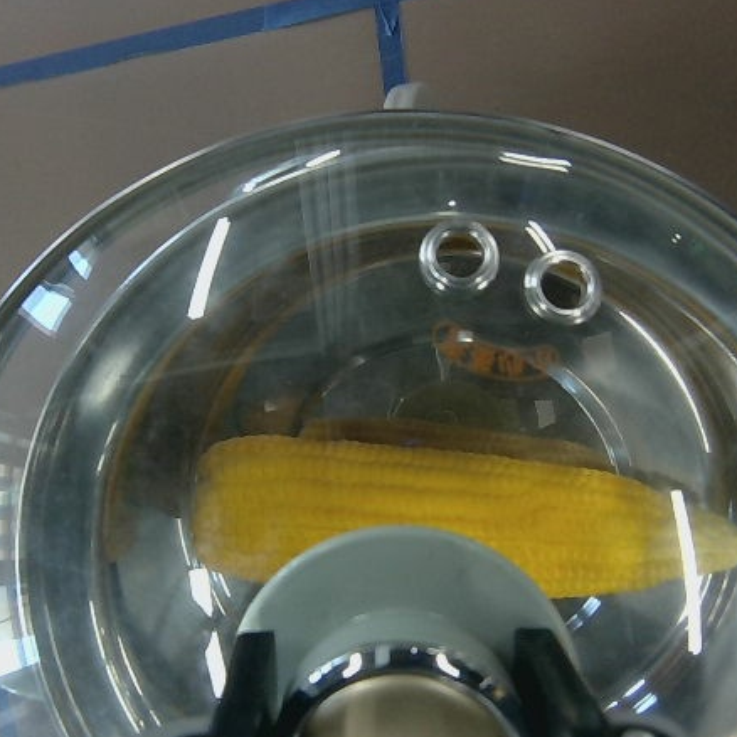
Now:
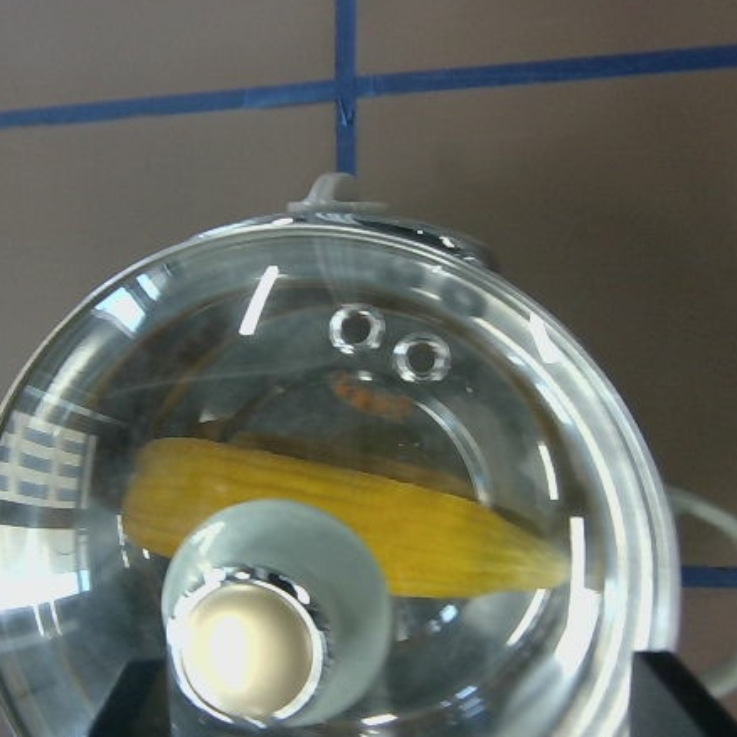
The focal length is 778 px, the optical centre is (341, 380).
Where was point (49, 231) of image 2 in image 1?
[52, 208]
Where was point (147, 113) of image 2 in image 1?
[149, 51]
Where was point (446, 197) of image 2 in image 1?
[524, 108]
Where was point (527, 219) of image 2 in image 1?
[626, 122]
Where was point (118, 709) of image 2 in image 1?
on the gripper
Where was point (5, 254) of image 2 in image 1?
[5, 242]
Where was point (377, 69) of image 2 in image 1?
out of view
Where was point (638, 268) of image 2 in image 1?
out of view
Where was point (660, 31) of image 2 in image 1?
out of view
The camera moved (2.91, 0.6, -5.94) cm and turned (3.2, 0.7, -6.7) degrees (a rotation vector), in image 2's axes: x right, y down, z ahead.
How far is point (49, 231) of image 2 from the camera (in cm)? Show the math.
In image 1: (52, 208)
Lens distortion: small
Corrected for the turn = (52, 208) rotated by (-3.2, -0.7, 6.7) degrees = (64, 220)
Parallax in x = 64 - 49 = 15 px
Pixels from centre = 64 - 341 = -277 px
Depth = (focal length · move right - pixels from centre · move ahead) / parallax = (778 · 2.91 - (-277) · (-5.94)) / 15 = (2263.98 - 1645.38) / 15 = 618.6 / 15 = 41.2 cm
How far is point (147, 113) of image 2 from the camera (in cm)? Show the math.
In image 1: (149, 51)
Lens distortion: small
Corrected for the turn = (149, 51) rotated by (-3.2, -0.7, 6.7) degrees = (180, 80)
Parallax in x = 180 - 147 = 33 px
Pixels from centre = 180 - 341 = -161 px
Depth = (focal length · move right - pixels from centre · move ahead) / parallax = (778 · 2.91 - (-161) · (-5.94)) / 33 = (2263.98 - 956.34) / 33 = 1307.64 / 33 = 39.6 cm
